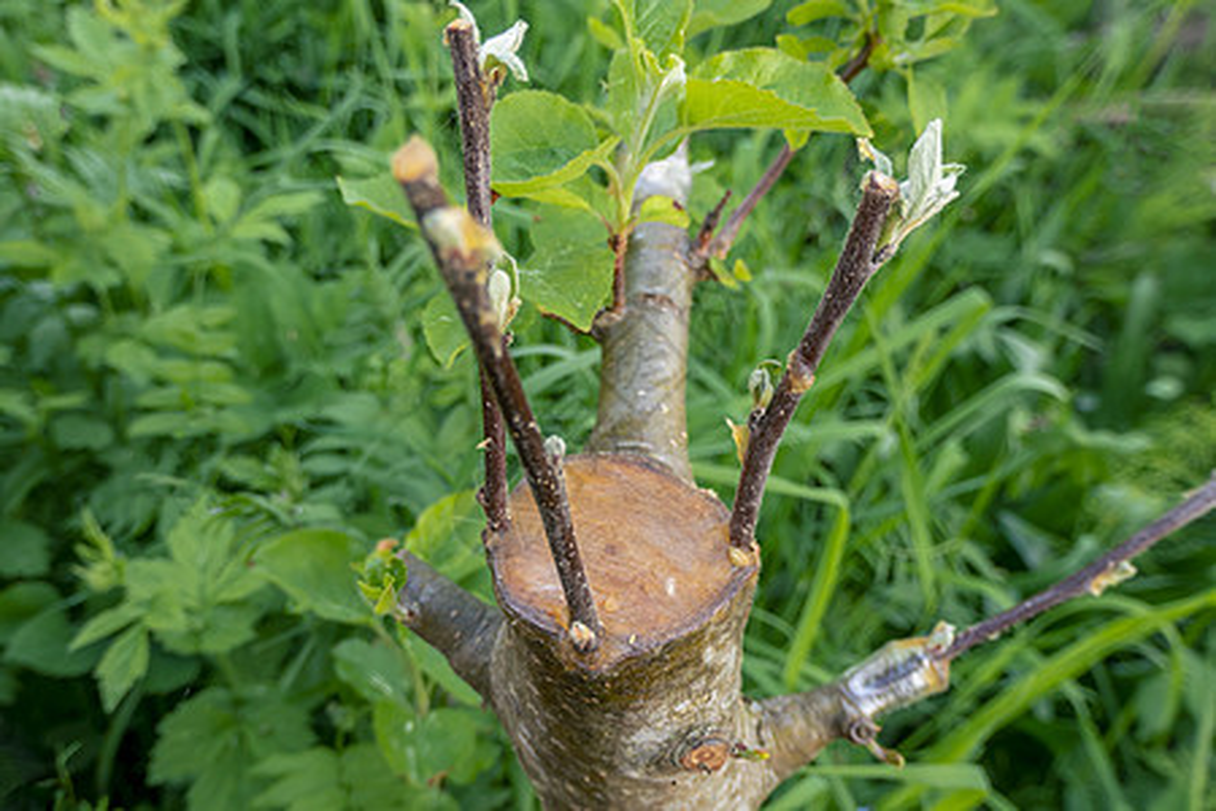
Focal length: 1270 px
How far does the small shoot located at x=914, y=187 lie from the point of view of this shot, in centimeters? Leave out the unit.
29.8
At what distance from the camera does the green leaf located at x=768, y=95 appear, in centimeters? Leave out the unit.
33.8
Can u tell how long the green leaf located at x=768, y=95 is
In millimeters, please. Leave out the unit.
49
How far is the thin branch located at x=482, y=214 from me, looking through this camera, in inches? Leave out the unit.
12.7
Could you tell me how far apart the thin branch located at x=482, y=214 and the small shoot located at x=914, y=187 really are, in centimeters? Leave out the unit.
10.6
